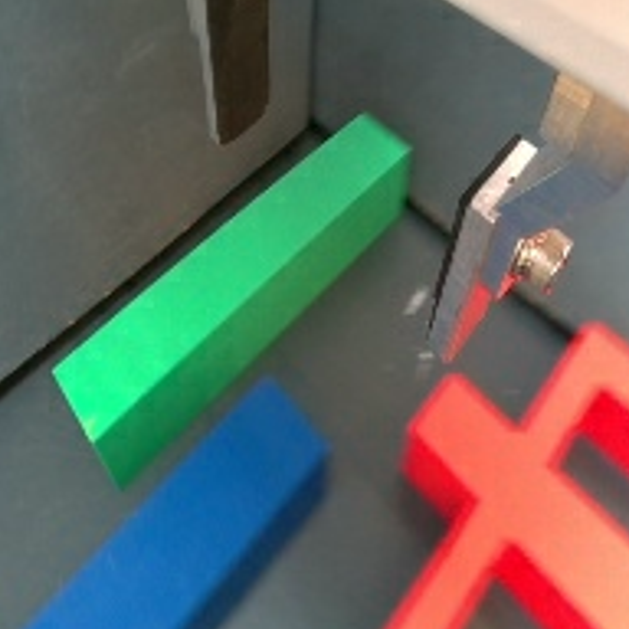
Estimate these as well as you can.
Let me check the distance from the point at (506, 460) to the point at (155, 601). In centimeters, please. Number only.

14.0

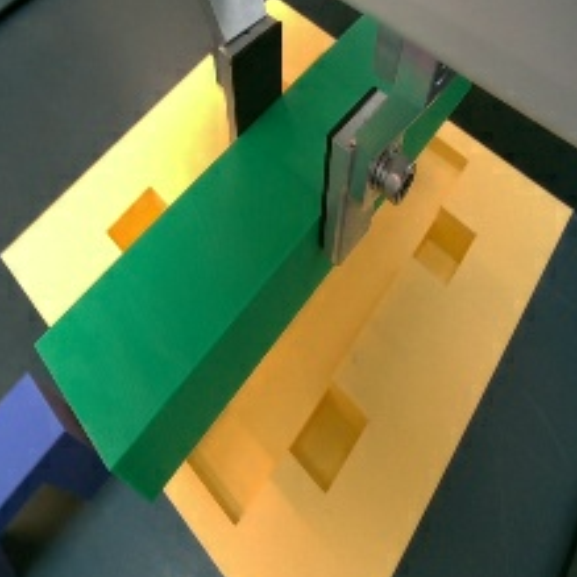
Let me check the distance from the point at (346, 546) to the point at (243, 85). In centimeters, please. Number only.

14.3

